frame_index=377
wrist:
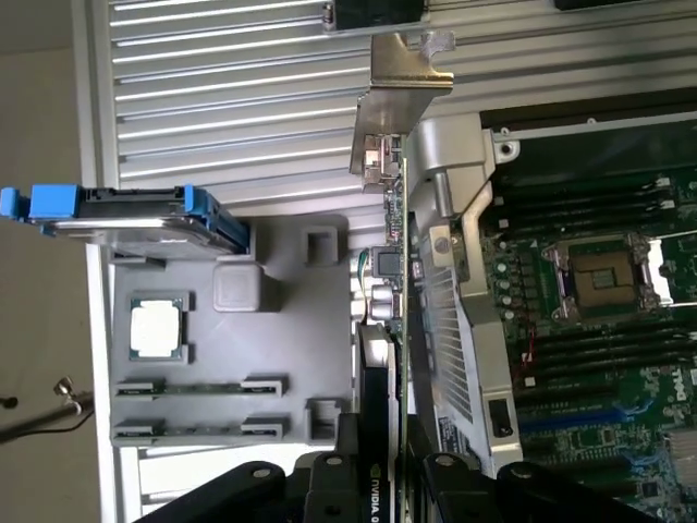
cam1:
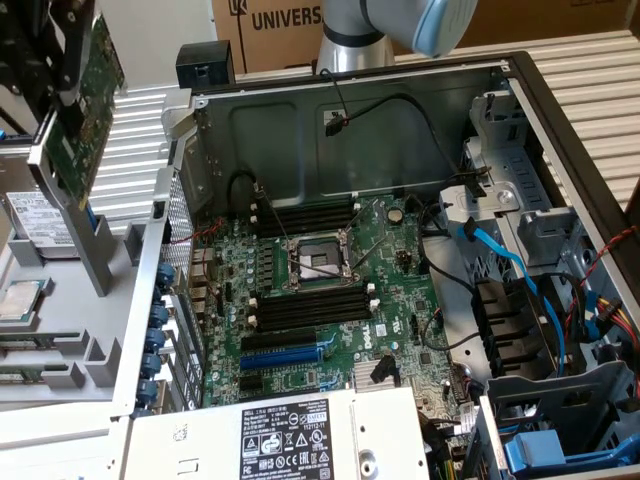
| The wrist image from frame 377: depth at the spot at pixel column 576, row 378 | 0.37 m. |
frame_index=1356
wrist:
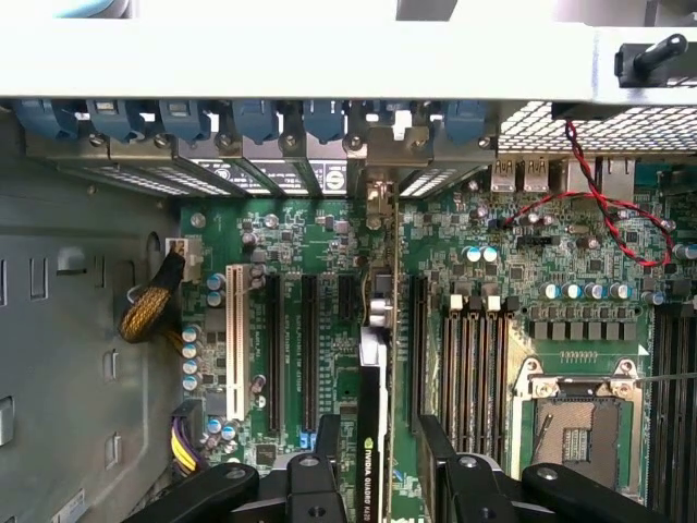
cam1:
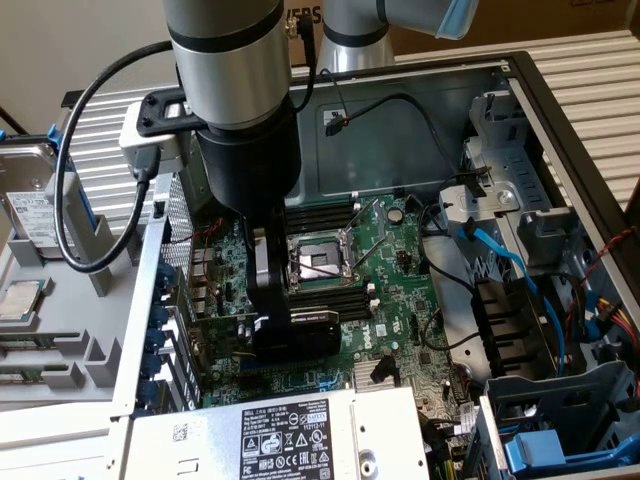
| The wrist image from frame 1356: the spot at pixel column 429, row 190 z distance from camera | 0.21 m. |
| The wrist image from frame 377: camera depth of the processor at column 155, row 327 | 0.38 m. |
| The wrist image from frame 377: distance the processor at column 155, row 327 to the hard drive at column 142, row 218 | 0.16 m. |
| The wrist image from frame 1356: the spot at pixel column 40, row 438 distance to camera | 0.15 m. |
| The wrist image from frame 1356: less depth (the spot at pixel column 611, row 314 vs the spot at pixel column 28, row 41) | The spot at pixel column 28, row 41. |
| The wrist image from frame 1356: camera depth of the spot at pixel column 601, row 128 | 0.17 m. |
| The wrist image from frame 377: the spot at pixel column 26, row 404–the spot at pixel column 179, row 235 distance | 1.34 m. |
